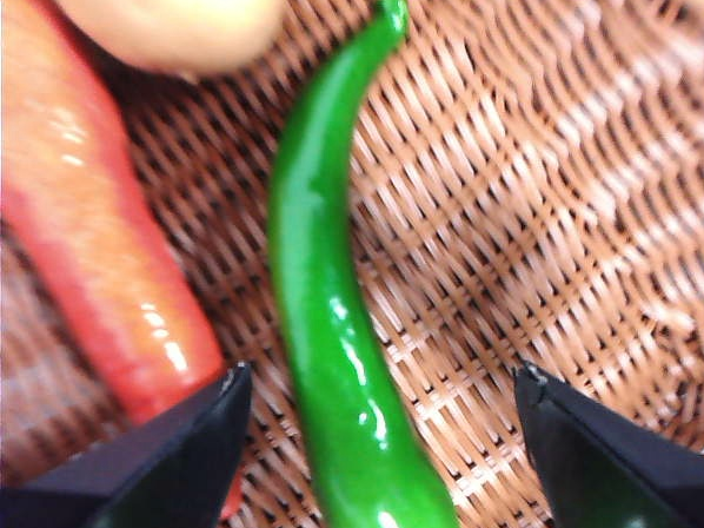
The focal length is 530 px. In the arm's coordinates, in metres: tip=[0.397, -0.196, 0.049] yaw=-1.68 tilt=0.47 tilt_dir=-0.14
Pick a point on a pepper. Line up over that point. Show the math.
Pepper: pixel (324, 309)
Going straight down, the gripper lands at: (385, 379)
Error right in the image ~ -0.015 m
Error up in the image ~ 0.017 m
Image right, in the arm's axes = (cos(yaw), sin(yaw)) = (cos(-1.68), sin(-1.68)) = (-0.109, -0.994)
Image up, in the arm's axes = (-sin(yaw), cos(yaw)) = (0.994, -0.109)
Move = error right * image right + error up * image up = -0.015 * (-0.109, -0.994) + 0.017 * (0.994, -0.109) = (0.019, 0.013) m
New position = tip + move = (0.397, -0.196) + (0.019, 0.013) = (0.416, -0.183) m
Distance to move = sqrt(0.019**2 + 0.013**2) = 0.023 m
Already lined up (within 0.02 m)? 0.023 >= 0.02, so no
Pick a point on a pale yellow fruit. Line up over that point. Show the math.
Pale yellow fruit: pixel (178, 18)
Going straight down, the gripper lands at: (385, 379)
Error right in the image ~ -0.048 m
Error up in the image ~ 0.085 m
Image right, in the arm's axes = (cos(yaw), sin(yaw)) = (cos(-1.68), sin(-1.68)) = (-0.109, -0.994)
Image up, in the arm's axes = (-sin(yaw), cos(yaw)) = (0.994, -0.109)
Move = error right * image right + error up * image up = -0.048 * (-0.109, -0.994) + 0.085 * (0.994, -0.109) = (0.090, 0.038) m
New position = tip + move = (0.397, -0.196) + (0.090, 0.038) = (0.487, -0.158) m
Distance to move = sqrt(0.090**2 + 0.038**2) = 0.098 m
Already lined up (within 0.02 m)? 0.098 >= 0.02, so no
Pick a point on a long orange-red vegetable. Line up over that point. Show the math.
Long orange-red vegetable: pixel (95, 225)
Going straight down, the gripper lands at: (385, 379)
Error right in the image ~ -0.071 m
Error up in the image ~ 0.039 m
Image right, in the arm's axes = (cos(yaw), sin(yaw)) = (cos(-1.68), sin(-1.68)) = (-0.109, -0.994)
Image up, in the arm's axes = (-sin(yaw), cos(yaw)) = (0.994, -0.109)
Move = error right * image right + error up * image up = -0.071 * (-0.109, -0.994) + 0.039 * (0.994, -0.109) = (0.047, 0.066) m
New position = tip + move = (0.397, -0.196) + (0.047, 0.066) = (0.444, -0.130) m
Distance to move = sqrt(0.047**2 + 0.066**2) = 0.081 m
Already lined up (within 0.02 m)? 0.081 >= 0.02, so no
